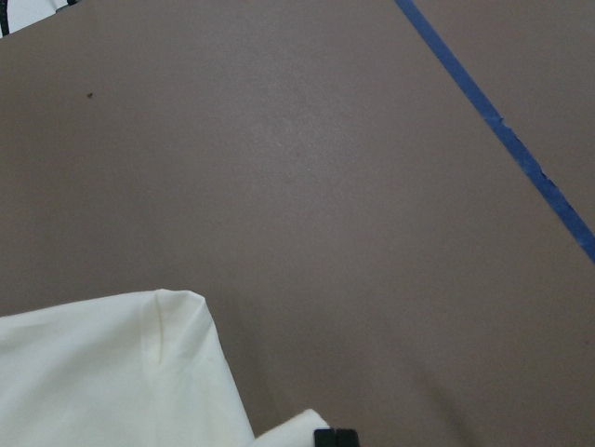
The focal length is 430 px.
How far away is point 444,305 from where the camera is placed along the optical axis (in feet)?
0.754

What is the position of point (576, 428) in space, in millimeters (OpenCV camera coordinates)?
(135, 100, 208)

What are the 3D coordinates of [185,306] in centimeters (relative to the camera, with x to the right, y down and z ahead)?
(-5.9, 4.4, 22.6)

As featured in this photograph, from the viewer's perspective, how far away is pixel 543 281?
231 millimetres

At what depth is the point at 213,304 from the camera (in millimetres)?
237

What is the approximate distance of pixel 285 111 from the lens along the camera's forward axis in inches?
10.74

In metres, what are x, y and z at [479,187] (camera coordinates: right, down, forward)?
(0.105, -0.020, 0.250)

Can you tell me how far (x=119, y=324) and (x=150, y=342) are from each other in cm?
2.3

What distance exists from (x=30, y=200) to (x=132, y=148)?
2.72 inches

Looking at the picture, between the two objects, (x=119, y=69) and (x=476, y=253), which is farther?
(x=119, y=69)

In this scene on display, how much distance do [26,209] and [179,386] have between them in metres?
0.146

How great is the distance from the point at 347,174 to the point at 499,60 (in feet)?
0.414

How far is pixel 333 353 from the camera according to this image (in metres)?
0.225

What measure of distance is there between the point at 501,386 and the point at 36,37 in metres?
0.368

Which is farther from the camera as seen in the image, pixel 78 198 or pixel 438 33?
pixel 438 33

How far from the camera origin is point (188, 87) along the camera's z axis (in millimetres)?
283

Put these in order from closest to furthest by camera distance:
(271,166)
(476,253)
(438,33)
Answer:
1. (476,253)
2. (271,166)
3. (438,33)

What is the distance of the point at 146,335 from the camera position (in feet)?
0.748

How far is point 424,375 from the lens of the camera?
0.720ft

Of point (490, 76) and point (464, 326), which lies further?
point (490, 76)

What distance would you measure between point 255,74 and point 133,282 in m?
0.152

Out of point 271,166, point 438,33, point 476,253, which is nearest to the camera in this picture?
point 476,253

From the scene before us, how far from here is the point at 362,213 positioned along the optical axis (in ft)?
0.816
